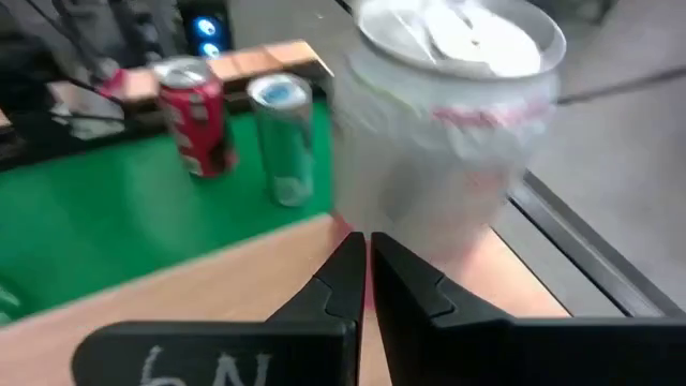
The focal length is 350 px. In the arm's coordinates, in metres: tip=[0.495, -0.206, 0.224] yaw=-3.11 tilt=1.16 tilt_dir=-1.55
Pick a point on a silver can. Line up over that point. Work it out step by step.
Silver can: pixel (285, 135)
Going straight down, the gripper lands: below the image
Error right in the image ≈ -0.055 m
Error up in the image ≈ 0.195 m
Image right, in the arm's axes = (cos(yaw), sin(yaw)) = (cos(-3.11), sin(-3.11)) = (-1.000, -0.032)
Image up, in the arm's axes = (-sin(yaw), cos(yaw)) = (0.032, -1.000)
Move = error right × image right + error up × image up = -0.055 × (-1.000, -0.032) + 0.195 × (0.032, -1.000) = (0.061, -0.193) m
New position = tip + move = (0.495, -0.206) + (0.061, -0.193) = (0.556, -0.399) m
Distance to move = √(0.061² + (-0.193)²) = 0.202 m
Already lined up (within 0.02 m)? 0.202 ≥ 0.02, so no
